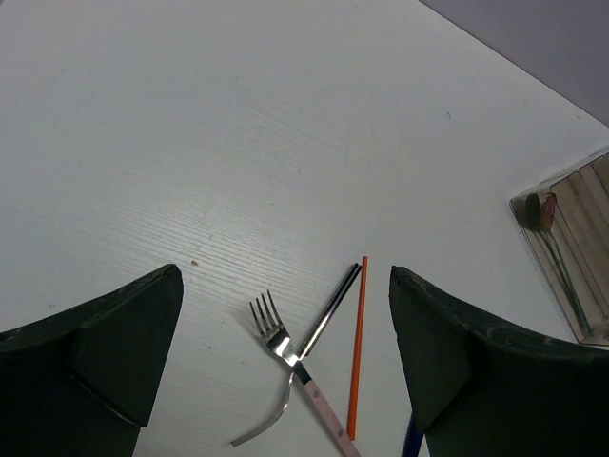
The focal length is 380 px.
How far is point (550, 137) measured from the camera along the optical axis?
601mm

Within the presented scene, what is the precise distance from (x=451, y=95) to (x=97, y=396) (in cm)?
57.6

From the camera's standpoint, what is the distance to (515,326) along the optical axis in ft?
0.281

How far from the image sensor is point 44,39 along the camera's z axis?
13.80 inches

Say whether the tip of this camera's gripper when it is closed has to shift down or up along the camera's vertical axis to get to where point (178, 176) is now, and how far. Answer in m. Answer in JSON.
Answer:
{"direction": "up", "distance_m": 0.071}

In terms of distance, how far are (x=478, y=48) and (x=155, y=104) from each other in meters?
0.506

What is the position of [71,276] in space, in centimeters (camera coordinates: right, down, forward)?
(-19.1, 3.8, 31.4)

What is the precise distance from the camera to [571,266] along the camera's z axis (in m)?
0.545

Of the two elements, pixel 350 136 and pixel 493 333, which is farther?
pixel 350 136

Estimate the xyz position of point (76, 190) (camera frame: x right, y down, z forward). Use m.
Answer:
(-0.197, -0.037, 0.331)

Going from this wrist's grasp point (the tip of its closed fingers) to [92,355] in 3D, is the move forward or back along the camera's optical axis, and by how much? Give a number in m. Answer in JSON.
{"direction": "back", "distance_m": 0.063}

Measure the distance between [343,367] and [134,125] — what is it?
31.9 cm

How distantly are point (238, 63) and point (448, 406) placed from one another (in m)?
0.418

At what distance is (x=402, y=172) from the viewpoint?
1.545 feet

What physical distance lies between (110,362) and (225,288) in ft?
0.873

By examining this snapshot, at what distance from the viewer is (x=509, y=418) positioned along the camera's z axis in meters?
0.065

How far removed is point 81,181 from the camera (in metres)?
0.334

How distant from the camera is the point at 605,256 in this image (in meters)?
0.579

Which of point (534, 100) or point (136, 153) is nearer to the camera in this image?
point (136, 153)

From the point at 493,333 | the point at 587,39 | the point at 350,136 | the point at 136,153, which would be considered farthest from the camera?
the point at 587,39

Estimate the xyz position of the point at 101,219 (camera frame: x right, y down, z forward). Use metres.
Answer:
(-0.176, -0.011, 0.333)

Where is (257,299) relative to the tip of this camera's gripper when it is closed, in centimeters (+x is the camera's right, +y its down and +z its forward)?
(-3.0, 4.3, 18.5)

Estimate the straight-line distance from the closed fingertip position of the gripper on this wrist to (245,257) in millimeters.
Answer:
228

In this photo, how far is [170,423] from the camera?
1.036ft

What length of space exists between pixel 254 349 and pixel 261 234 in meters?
0.113

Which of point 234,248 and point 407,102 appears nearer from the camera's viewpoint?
point 234,248

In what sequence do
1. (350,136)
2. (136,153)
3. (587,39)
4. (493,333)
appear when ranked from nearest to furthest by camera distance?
(493,333) < (136,153) < (350,136) < (587,39)
